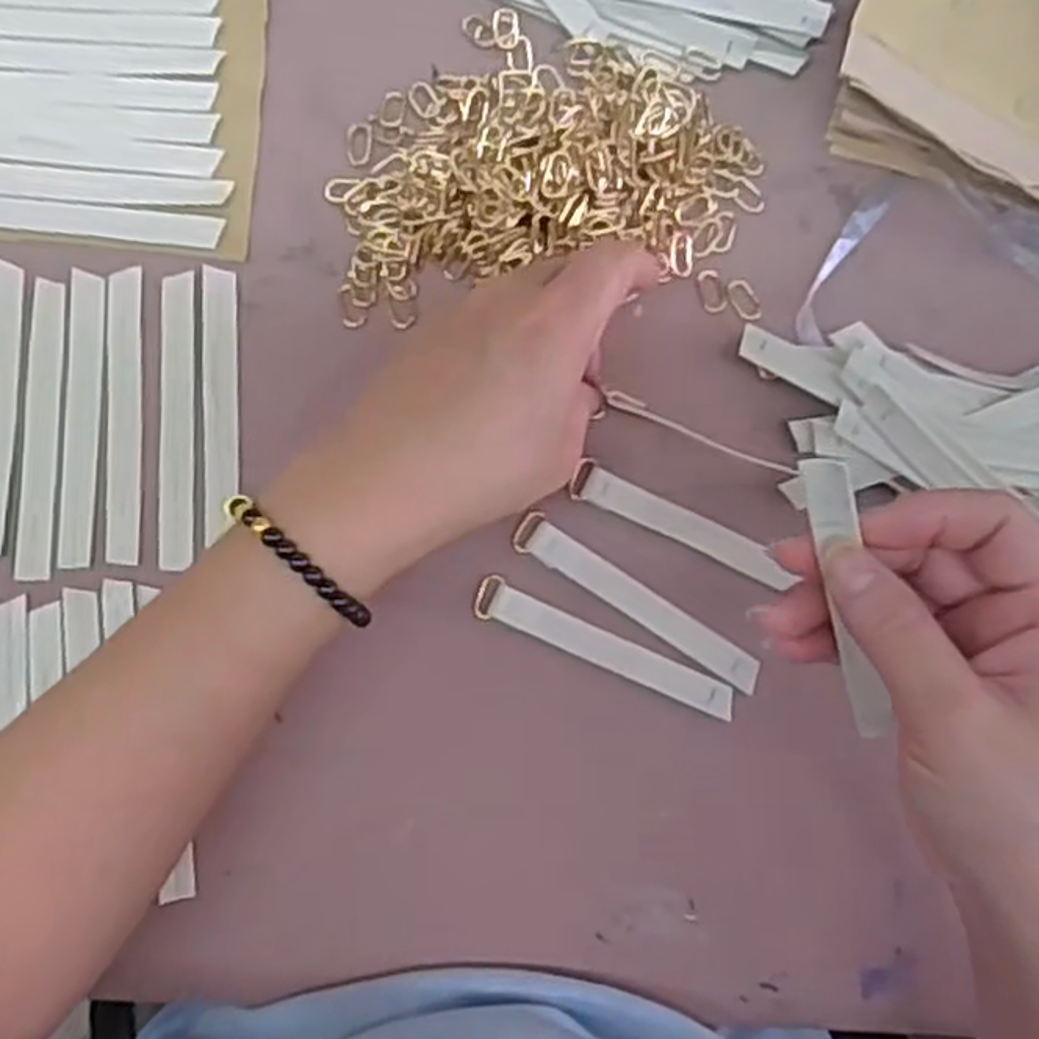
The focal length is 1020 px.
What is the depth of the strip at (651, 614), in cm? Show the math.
Opposite edges: (519, 526), (756, 677)
Real size ≈ 10.8 cm
Size in the image = √((756 - 519)² + (677 - 526)²) = 281 px
Depth = focal length × real size / size in the image = 1020 × 10.8 / 281 = 39.2 cm
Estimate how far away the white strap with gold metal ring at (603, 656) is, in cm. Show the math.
Opposite edges: (475, 592), (733, 700)
Real size ≈ 10.7 cm
Size in the image = √((733 - 475)² + (700 - 592)²) = 280 px
Depth = focal length × real size / size in the image = 1020 × 10.7 / 280 = 39.0 cm
